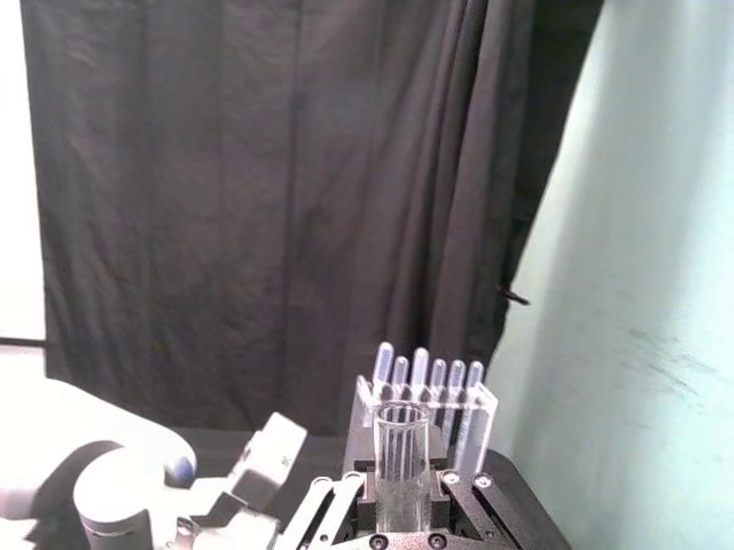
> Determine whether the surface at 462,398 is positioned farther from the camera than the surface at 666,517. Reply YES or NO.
NO.
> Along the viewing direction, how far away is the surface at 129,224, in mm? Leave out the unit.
1203
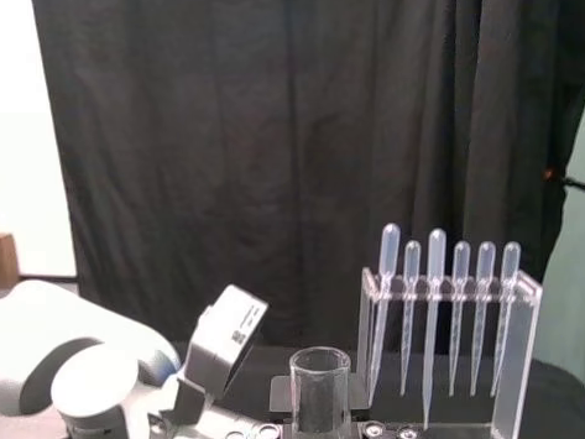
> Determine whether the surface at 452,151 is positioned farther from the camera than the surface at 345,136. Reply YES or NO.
NO.
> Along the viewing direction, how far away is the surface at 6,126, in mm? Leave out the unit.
2464
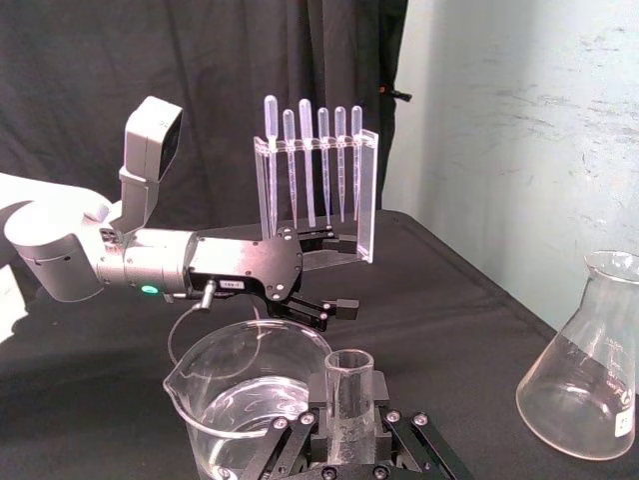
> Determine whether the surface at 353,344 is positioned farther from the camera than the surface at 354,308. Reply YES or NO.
YES.
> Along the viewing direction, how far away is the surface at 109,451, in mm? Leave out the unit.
319
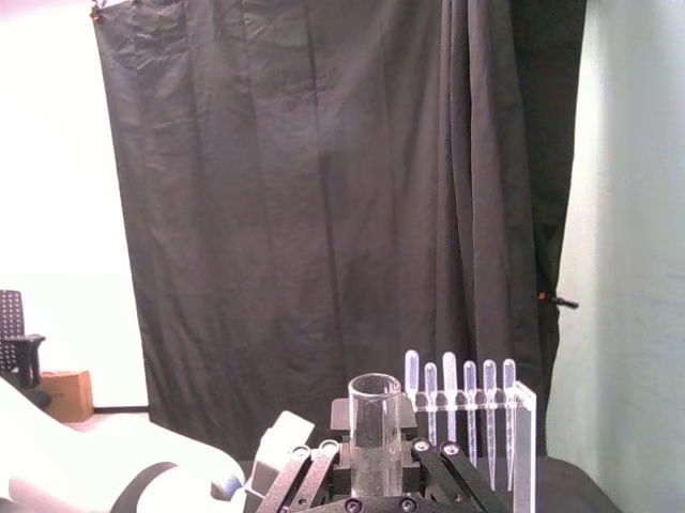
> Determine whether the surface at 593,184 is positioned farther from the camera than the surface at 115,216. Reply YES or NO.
NO.
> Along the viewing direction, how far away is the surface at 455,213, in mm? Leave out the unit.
963
